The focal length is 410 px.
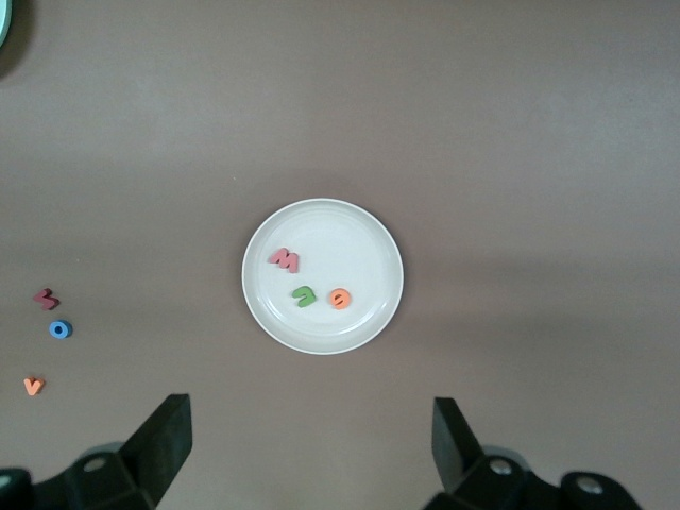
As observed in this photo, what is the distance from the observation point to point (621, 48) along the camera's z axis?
1.532 feet

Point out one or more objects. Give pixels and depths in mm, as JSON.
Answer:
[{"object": "beige plate", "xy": [319, 228], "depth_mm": 513}]

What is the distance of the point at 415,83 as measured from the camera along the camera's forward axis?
0.482 m

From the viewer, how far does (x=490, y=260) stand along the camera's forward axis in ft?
1.707

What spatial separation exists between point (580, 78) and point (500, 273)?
247mm

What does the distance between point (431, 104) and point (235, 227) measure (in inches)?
11.18

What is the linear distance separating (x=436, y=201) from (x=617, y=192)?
222 millimetres

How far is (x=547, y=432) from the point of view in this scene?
565mm

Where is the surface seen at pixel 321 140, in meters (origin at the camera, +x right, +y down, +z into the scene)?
(-0.026, -0.140, 0.498)

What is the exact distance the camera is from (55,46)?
1.598 feet

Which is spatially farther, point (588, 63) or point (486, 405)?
point (486, 405)

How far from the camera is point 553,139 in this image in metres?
0.489

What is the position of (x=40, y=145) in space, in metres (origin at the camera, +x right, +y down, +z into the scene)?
(-0.379, -0.140, 0.511)

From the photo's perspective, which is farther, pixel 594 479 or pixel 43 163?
pixel 43 163

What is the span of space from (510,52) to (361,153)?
0.675 ft

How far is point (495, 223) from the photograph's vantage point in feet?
1.676

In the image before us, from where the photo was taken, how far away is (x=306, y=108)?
1.612 ft

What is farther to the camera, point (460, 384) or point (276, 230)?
point (460, 384)
